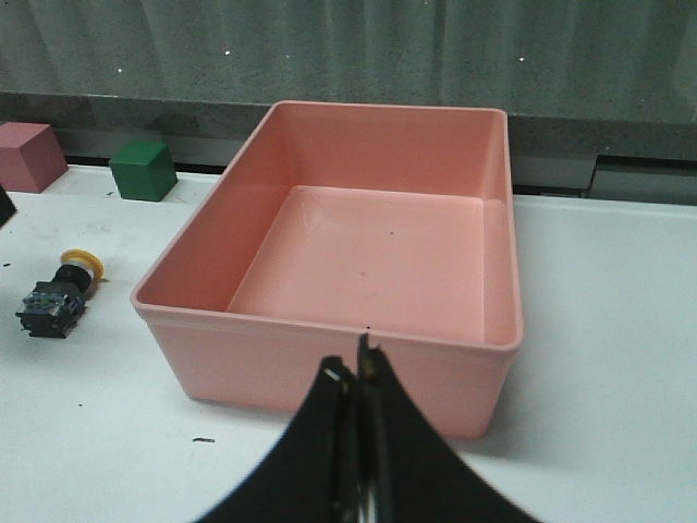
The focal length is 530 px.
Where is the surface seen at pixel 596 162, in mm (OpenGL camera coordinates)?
(266, 91, -573)

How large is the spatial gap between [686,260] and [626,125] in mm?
140

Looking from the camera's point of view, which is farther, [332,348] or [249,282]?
[249,282]

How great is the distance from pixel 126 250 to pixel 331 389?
0.508 meters

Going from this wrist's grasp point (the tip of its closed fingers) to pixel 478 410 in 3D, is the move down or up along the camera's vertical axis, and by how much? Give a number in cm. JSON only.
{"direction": "down", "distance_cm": 6.9}

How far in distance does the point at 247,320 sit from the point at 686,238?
17.51 inches

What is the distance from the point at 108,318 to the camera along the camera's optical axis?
1.561ft

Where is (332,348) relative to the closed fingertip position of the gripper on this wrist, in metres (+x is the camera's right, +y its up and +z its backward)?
(-0.010, -0.028, -0.206)

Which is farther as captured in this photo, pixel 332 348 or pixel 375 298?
pixel 375 298

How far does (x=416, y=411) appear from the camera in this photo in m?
0.088

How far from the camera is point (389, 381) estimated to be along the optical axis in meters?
0.098

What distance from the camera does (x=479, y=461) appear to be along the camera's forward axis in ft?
1.158

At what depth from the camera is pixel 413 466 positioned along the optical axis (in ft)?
0.238

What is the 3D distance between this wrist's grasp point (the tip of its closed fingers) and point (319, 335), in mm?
202

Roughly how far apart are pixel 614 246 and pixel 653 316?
0.304 ft

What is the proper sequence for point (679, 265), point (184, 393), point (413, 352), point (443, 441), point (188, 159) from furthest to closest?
point (188, 159) → point (679, 265) → point (184, 393) → point (413, 352) → point (443, 441)

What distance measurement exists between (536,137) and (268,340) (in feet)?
1.224

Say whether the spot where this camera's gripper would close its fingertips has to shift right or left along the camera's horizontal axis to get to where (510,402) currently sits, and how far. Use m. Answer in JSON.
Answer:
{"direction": "right", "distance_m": 0.116}

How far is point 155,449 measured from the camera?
371 millimetres

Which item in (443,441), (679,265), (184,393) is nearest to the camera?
(443,441)

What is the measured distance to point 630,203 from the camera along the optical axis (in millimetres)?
576

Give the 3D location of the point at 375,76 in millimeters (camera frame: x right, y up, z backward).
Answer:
(36, 205, -641)

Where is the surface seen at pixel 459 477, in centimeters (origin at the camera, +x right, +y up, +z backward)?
(1.5, -3.0, -7.0)

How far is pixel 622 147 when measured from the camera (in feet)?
1.773

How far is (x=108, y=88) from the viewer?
0.641 metres

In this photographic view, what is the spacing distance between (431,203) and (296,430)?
20.49 inches

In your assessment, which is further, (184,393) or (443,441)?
(184,393)
